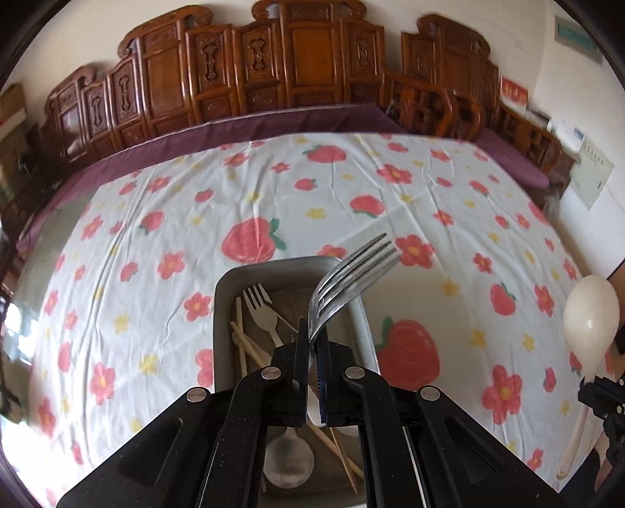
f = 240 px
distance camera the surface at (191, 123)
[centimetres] The camera is 89.7 cm from the surface at (191, 123).
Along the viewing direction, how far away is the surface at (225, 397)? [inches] That's 2.9 in.
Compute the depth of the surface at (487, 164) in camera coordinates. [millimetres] Maybe 464 mm.
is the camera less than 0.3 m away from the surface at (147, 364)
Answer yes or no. Yes.
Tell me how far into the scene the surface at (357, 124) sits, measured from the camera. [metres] Roughly 0.793 m.
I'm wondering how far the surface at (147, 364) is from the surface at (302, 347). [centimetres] Estimated: 21.7 cm.
